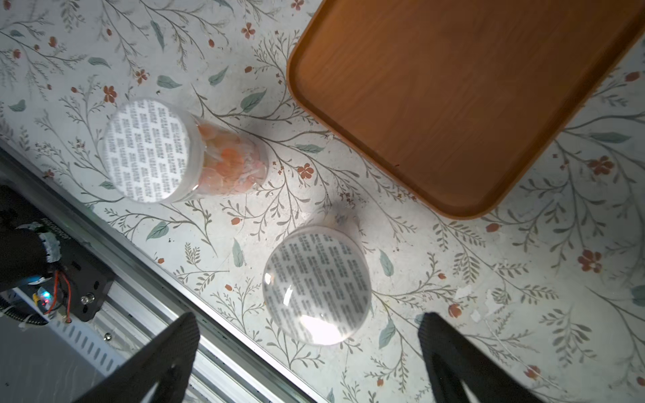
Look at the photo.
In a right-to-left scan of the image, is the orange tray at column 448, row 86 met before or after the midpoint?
before
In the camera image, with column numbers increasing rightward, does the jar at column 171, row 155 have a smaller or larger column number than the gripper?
smaller
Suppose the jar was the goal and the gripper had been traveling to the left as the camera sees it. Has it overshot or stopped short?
stopped short
